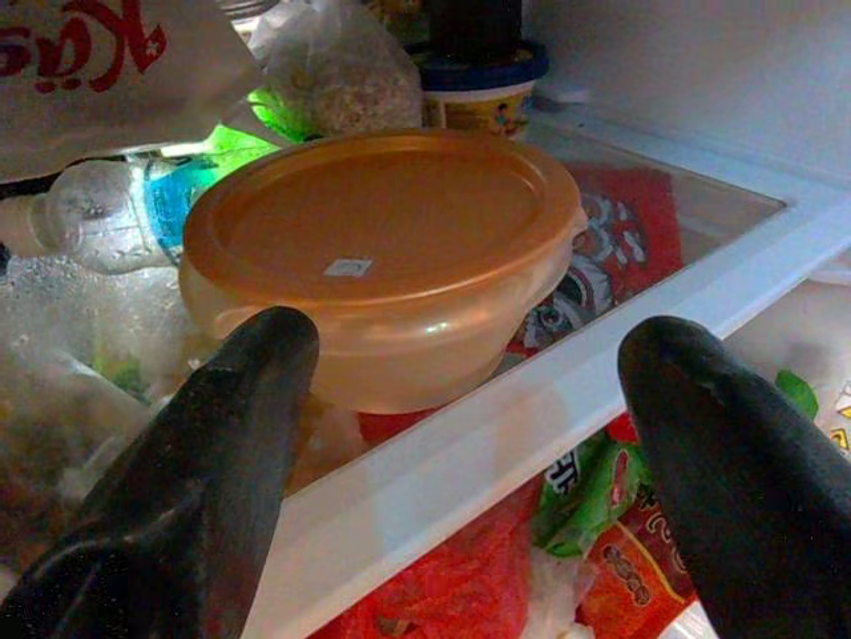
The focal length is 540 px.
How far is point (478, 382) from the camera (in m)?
0.19
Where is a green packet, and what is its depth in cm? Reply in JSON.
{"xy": [592, 485], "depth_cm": 27.9}
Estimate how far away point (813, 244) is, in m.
0.24
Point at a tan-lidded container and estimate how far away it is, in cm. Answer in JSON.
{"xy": [418, 242], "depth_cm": 17.9}
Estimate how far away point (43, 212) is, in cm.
25.1
